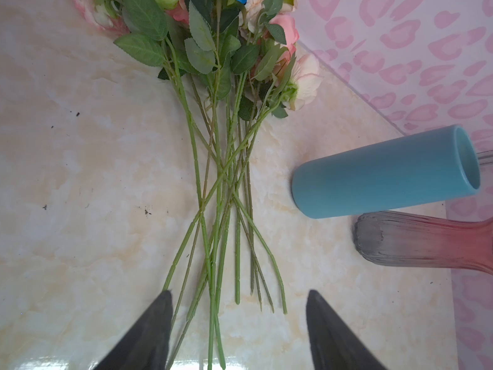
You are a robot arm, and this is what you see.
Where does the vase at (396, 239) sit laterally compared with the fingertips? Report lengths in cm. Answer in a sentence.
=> The left/right gap between the gripper fingers and the vase at (396, 239) measures 29.5 cm right.
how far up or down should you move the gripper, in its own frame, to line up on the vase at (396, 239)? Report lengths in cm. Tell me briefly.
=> It's 17.1 cm down.
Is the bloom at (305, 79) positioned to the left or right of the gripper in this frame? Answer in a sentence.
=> To center on the bloom at (305, 79), the arm must translate right.
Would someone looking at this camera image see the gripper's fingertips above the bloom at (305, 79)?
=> No.
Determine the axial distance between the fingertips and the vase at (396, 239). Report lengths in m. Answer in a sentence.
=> Along the gripper's pointing direction, the vase at (396, 239) lies ahead of the fingertips by 0.235 m.
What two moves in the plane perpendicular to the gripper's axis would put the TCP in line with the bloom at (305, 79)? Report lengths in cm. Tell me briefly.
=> Move 11.0 cm right and 7.5 cm up.
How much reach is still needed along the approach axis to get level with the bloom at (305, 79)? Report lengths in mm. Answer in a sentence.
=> Ignoring sideways offset, the bloom at (305, 79) is ahead of the fingertips along the approach axis by 296 mm.
